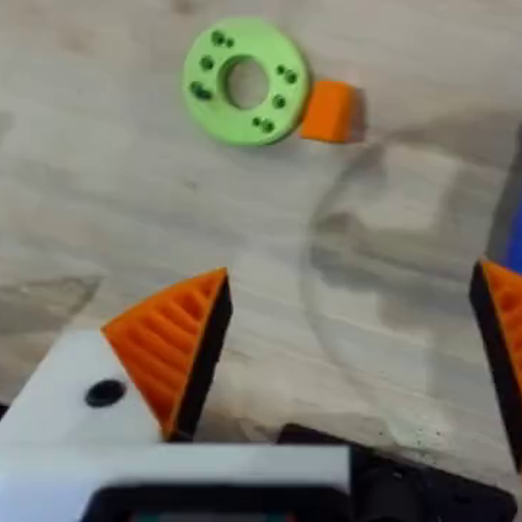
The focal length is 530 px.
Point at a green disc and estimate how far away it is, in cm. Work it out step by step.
Position in the image: (239, 38)
Endpoints: (181, 81), (308, 81)
Size in the image = 308 − 181 = 127 px
Physical size ≈ 9.0 cm
Distance = focal length × physical size / size in the image = 530 × 9.0 / 127 = 37.6 cm
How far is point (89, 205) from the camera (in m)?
0.421
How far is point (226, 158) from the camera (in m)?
0.402
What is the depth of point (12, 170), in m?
0.421
